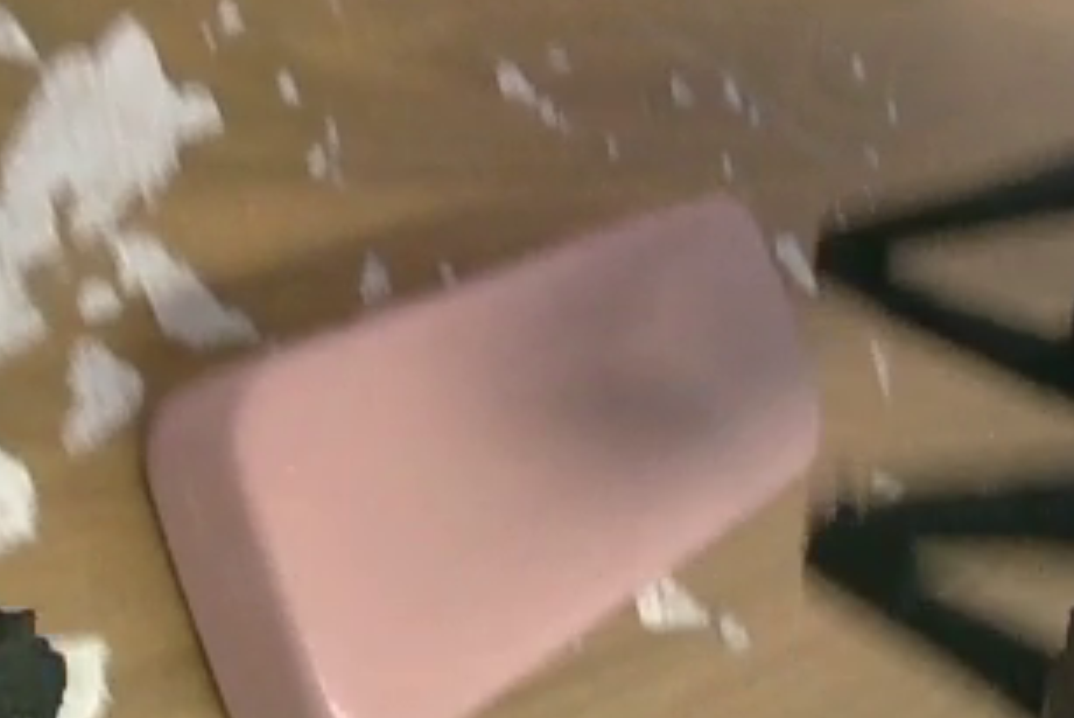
the oblong pink case span across ... 0.067 m
